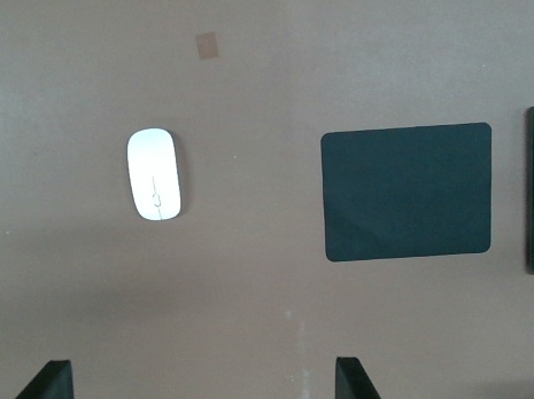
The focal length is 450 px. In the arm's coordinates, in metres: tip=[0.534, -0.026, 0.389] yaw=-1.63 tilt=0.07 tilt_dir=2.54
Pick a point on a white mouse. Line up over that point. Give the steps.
White mouse: at (151, 153)
Going straight down, the gripper lands at: (238, 200)
Offset right in the picture ~ -0.106 m
Offset up in the picture ~ 0.062 m
Picture right, in the arm's axes = (cos(yaw), sin(yaw)) = (cos(-1.63), sin(-1.63)) = (-0.059, -0.998)
Picture up, in the arm's axes = (-sin(yaw), cos(yaw)) = (0.998, -0.059)
Move = offset right * picture right + offset up * picture up = -0.106 * (-0.059, -0.998) + 0.062 * (0.998, -0.059) = (0.068, 0.102) m
New position = tip + move = (0.534, -0.026) + (0.068, 0.102) = (0.602, 0.076) m
Length of the move = sqrt(0.068**2 + 0.102**2) = 0.123 m
Lined up before the move (within 0.02 m)? 0.123 >= 0.02, so no
